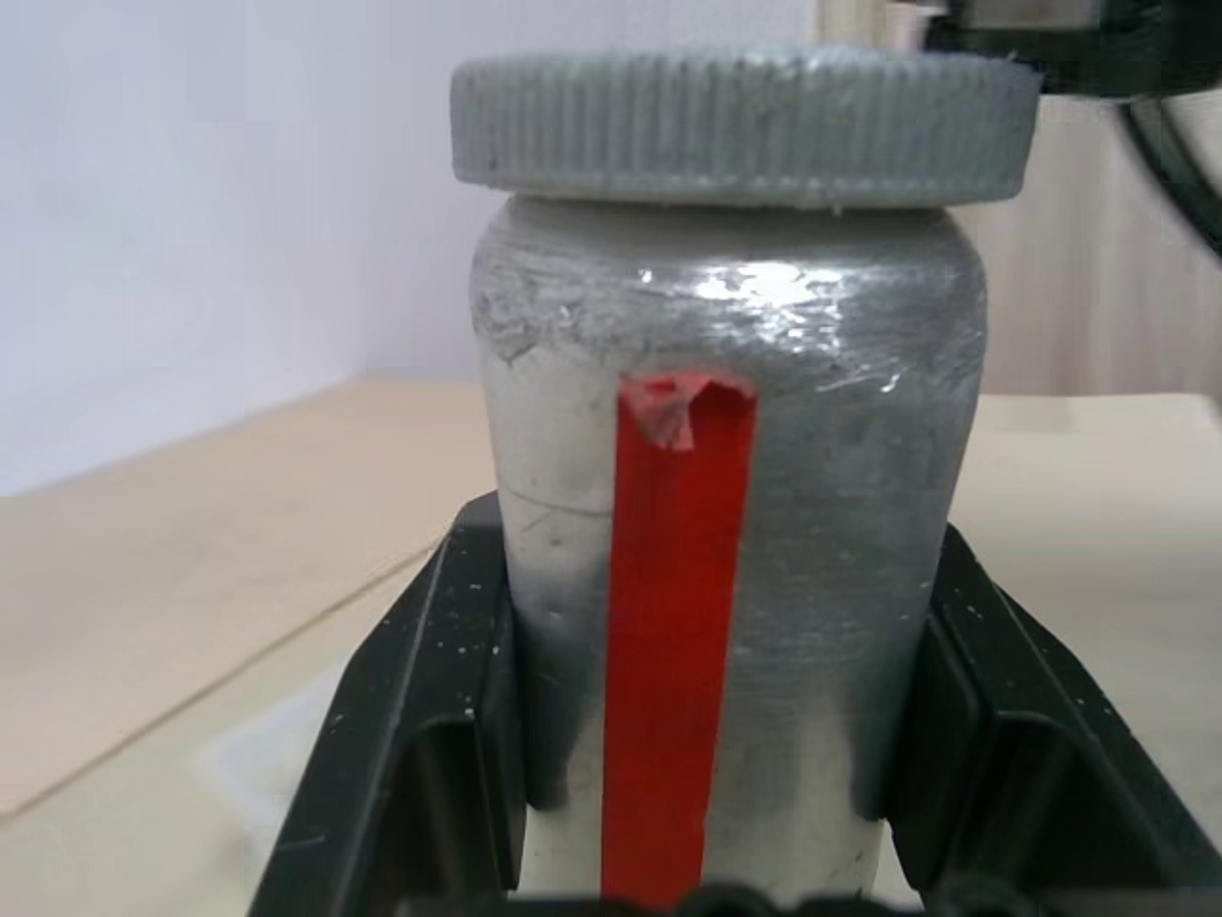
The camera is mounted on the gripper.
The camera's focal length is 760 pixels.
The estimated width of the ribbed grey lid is 10 millimeters.
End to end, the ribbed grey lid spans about 46 millimeters.
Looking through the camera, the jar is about 55 millimeters away.
